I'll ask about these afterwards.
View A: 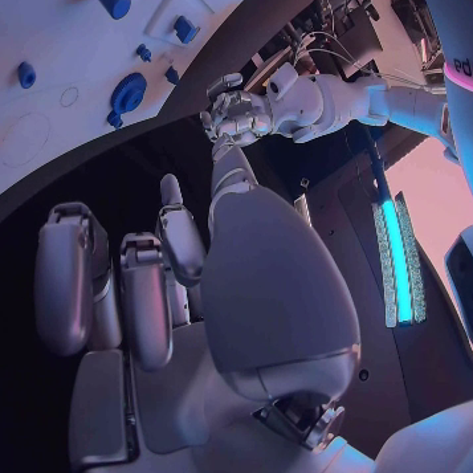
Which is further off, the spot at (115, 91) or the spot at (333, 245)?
The spot at (333, 245)
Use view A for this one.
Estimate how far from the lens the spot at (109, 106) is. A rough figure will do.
0.2 metres
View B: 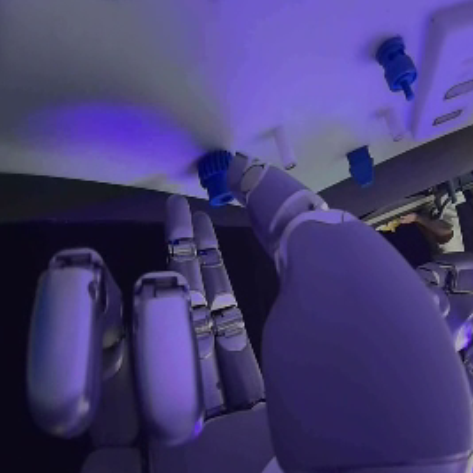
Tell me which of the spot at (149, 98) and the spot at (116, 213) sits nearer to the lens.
The spot at (149, 98)
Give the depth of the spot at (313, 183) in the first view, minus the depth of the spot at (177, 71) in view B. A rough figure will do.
2.6 metres
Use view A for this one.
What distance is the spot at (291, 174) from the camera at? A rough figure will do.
2.7 metres
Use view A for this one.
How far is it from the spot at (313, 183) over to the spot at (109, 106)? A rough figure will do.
3.0 metres
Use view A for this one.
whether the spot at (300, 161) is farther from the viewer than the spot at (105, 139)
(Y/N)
Y
